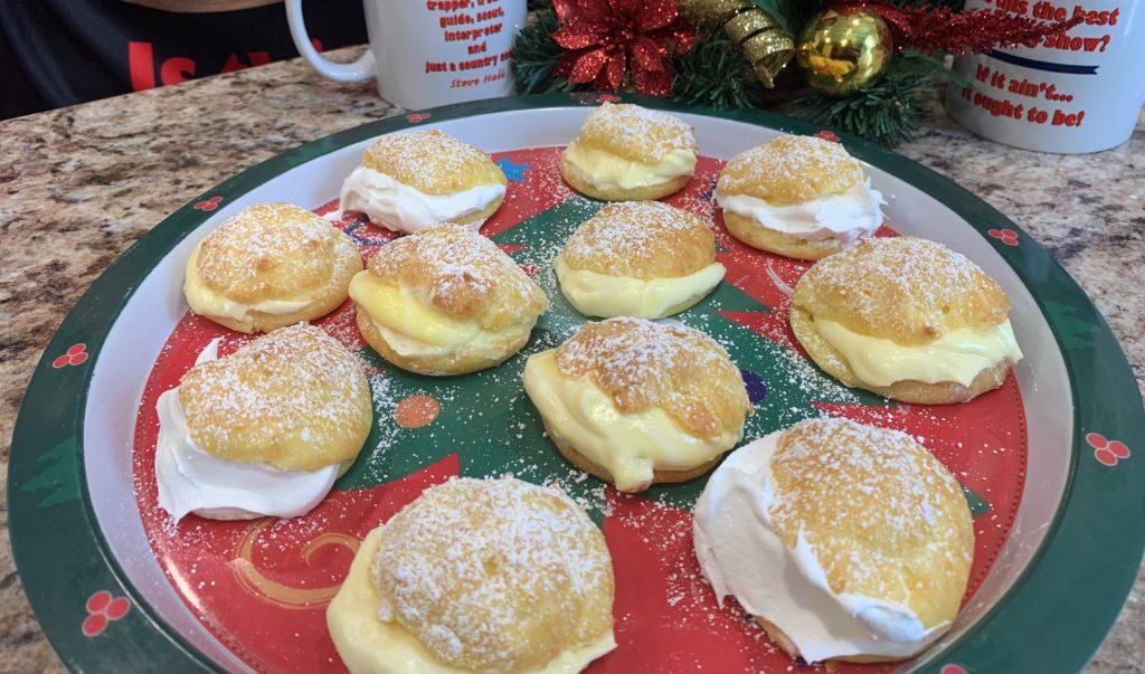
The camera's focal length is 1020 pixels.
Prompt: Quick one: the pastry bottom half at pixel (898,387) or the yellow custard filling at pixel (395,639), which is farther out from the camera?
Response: The pastry bottom half is further.

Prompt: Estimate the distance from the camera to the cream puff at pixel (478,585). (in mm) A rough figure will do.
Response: The depth is 242 millimetres.

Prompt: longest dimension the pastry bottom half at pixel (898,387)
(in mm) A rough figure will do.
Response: Around 66 millimetres, longest side.

